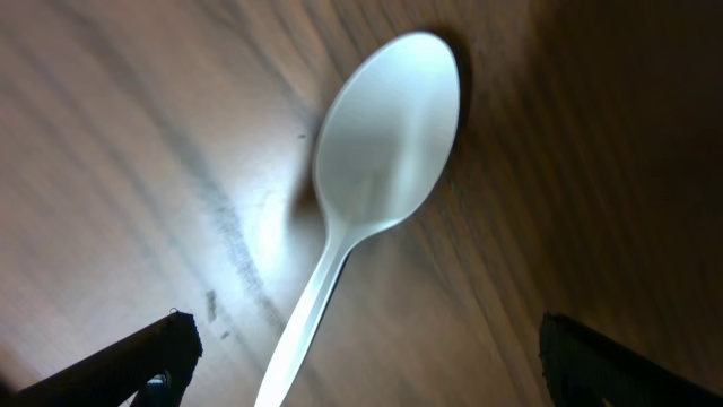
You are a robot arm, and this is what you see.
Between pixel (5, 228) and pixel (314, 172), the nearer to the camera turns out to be pixel (314, 172).
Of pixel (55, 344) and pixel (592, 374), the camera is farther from pixel (55, 344).
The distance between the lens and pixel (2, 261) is 0.148 m.
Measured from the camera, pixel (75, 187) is 0.135 m away.
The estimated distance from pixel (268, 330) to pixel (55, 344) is 0.099 m.
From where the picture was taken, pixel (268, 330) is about 0.145 m away.
